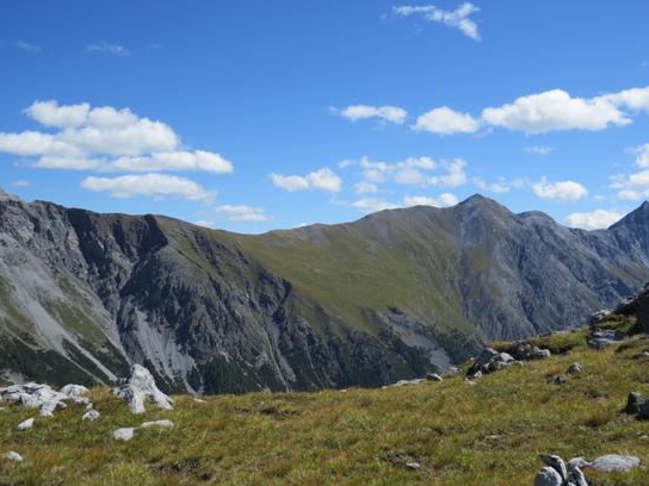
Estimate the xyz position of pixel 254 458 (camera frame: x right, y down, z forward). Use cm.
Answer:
(-219, 674, 1797)

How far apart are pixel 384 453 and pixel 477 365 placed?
1996 cm

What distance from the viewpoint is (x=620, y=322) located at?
1754 inches

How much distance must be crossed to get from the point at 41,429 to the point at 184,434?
18.0ft

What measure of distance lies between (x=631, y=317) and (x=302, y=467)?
37.0 meters

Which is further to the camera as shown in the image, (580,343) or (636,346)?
(580,343)

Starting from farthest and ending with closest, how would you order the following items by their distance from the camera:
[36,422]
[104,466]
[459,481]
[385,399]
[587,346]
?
[587,346], [385,399], [36,422], [104,466], [459,481]

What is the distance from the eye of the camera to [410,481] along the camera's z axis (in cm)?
1501

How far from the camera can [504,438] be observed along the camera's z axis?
17.9 metres

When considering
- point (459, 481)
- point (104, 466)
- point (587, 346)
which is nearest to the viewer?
point (459, 481)

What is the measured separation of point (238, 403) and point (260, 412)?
6.89 ft

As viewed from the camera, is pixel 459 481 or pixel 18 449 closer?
pixel 459 481

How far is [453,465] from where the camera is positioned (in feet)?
52.8

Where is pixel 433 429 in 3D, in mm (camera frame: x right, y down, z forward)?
(3708, 6371, 19829)

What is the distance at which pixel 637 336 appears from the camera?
34.6m

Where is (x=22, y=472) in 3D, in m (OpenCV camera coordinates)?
(-8.78, 6.67, 16.41)

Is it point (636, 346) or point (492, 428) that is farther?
point (636, 346)

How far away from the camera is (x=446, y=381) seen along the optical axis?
30.2 m

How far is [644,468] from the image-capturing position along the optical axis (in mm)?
13297

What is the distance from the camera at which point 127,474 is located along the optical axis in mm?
16220

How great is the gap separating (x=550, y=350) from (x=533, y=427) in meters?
20.7

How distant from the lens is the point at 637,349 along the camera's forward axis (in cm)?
2842

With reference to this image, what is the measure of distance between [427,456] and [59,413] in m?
14.8
